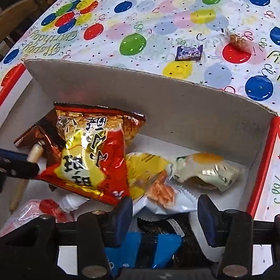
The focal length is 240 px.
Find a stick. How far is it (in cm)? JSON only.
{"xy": [35, 153], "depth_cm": 23.8}
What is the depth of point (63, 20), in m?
0.45
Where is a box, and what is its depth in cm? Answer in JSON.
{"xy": [151, 103], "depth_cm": 22.5}
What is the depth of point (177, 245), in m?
0.18
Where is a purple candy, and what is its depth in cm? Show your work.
Pixel: (189, 52)
Edges: (176, 53), (202, 53)
Span in the image = 202 - 176 = 26 px
Physical span ~ 3.9 cm
Distance = focal length * physical span / span in the image = 240 * 3.9 / 26 = 36.0 cm
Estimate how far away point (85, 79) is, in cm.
23.1
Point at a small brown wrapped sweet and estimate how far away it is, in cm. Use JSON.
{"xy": [238, 41], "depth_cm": 32.1}
